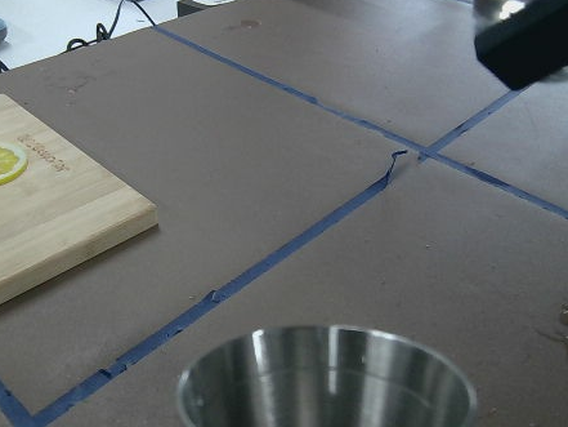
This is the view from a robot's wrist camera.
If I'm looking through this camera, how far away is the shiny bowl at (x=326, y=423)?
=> 6.2 in
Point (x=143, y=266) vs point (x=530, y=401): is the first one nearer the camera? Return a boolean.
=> false
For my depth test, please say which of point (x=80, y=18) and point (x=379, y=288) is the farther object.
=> point (x=80, y=18)
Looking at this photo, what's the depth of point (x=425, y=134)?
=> 22.6 in
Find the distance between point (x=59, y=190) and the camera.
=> 17.4 in
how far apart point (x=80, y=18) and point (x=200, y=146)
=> 24.9 in
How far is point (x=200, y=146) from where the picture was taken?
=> 21.1 in
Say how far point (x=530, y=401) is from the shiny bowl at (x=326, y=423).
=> 8.8 in
